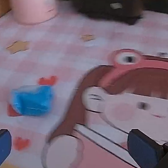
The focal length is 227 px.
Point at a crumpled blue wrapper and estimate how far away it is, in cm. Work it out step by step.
Position in the image: (32, 102)
Endpoints: (10, 101), (52, 100)
Span in pixels = sqrt((52 - 10)^2 + (101 - 100)^2) = 42 px
Real span: about 4.4 cm
Distance = focal length * real span / span in pixels = 227 * 4.4 / 42 = 23.8 cm
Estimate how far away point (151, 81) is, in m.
0.255
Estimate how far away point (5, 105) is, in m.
0.249
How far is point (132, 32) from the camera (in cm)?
33.7
